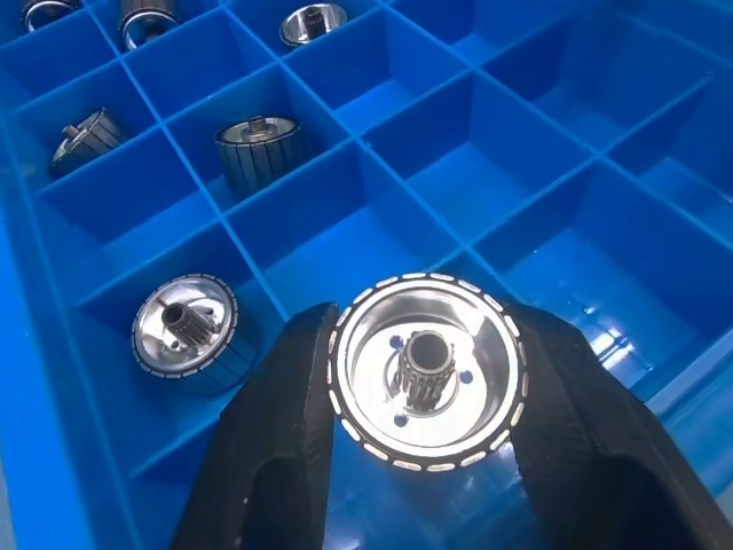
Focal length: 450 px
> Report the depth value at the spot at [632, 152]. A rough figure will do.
about 6 inches
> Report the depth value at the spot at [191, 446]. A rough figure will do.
about 4 inches
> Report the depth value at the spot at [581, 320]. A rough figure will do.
about 6 inches
